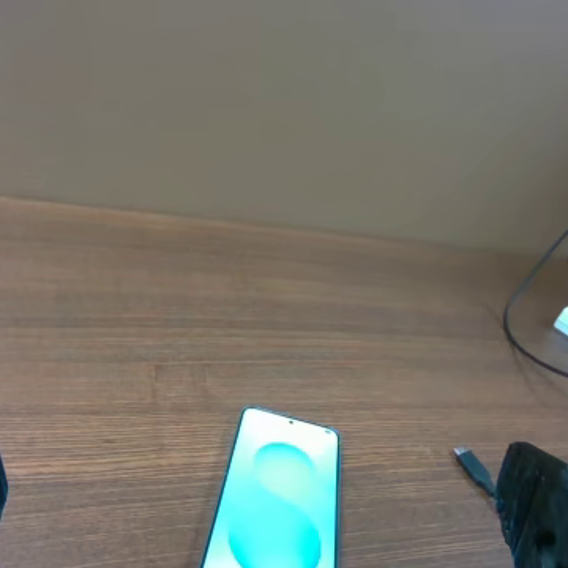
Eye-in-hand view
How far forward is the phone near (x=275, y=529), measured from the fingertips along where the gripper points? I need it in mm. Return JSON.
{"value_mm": 119}
